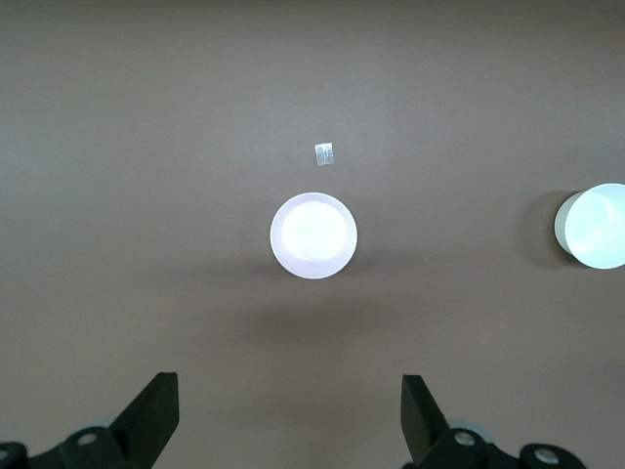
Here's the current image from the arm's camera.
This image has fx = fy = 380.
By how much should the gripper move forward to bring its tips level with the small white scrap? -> about 40.0 centimetres
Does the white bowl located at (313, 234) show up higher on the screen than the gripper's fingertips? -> yes
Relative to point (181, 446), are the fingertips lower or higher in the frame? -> higher
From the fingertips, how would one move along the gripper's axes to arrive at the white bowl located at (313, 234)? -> right: 0.7 centimetres; up: 3.3 centimetres; forward: 40.4 centimetres
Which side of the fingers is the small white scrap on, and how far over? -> right: 2.3 centimetres
